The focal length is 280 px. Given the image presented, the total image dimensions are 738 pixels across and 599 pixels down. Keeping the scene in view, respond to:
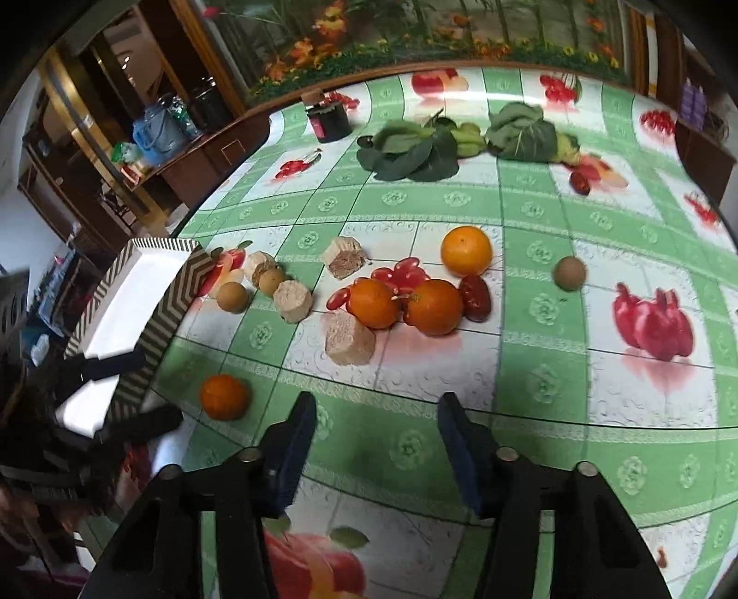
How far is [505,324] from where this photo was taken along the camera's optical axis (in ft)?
0.524

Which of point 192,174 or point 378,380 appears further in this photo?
point 192,174

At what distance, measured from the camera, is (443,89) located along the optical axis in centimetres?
32.1

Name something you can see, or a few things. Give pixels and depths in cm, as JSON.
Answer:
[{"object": "small brown fruit", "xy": [570, 273], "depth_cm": 14.5}, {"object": "red date", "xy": [475, 290], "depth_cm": 15.6}]

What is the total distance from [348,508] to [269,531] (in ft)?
0.178

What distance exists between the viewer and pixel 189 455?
0.168m

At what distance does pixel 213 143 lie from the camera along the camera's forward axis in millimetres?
1006

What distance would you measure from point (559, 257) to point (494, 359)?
98mm

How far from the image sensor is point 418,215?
22.5cm

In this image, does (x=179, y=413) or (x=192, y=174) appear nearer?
(x=179, y=413)

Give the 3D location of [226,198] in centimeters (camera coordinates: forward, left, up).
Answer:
(37.2, 22.8, 20.3)

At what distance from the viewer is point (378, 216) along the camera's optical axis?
0.238 m

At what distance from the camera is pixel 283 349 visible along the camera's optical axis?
0.638 feet

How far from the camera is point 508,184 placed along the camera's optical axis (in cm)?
22.2

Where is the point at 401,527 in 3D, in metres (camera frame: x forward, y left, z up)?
(0.119, -0.015, -0.102)

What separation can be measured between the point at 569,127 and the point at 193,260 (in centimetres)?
52.1

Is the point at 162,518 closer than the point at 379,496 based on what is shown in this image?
Yes

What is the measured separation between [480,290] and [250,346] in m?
0.168
